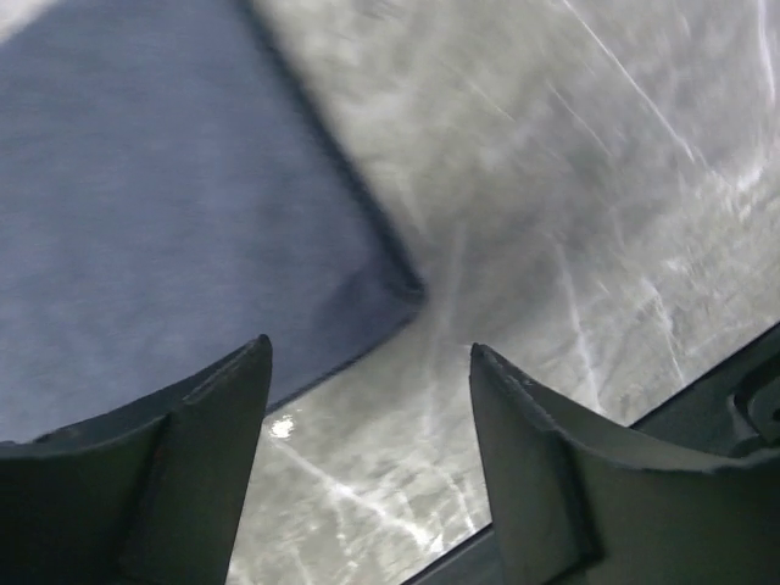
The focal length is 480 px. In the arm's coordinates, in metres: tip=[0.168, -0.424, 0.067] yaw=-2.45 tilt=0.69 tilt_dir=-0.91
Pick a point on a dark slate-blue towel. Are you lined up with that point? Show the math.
Dark slate-blue towel: pixel (185, 216)
Spot straight below the gripper: (372, 315)
Error right in the image ≈ -0.075 m
Error up in the image ≈ 0.040 m
Image right, in the arm's axes = (cos(yaw), sin(yaw)) = (cos(-2.45), sin(-2.45)) = (-0.770, -0.638)
Image up, in the arm's axes = (-sin(yaw), cos(yaw)) = (0.638, -0.770)
Move = error right × image right + error up × image up = -0.075 × (-0.770, -0.638) + 0.040 × (0.638, -0.770) = (0.083, 0.017) m
Target = tip + move = (0.168, -0.424) + (0.083, 0.017) = (0.251, -0.407) m
Distance to move = √(0.083² + 0.017²) = 0.085 m
Lined up (within 0.02 m)? 0.085 ≥ 0.02, so no
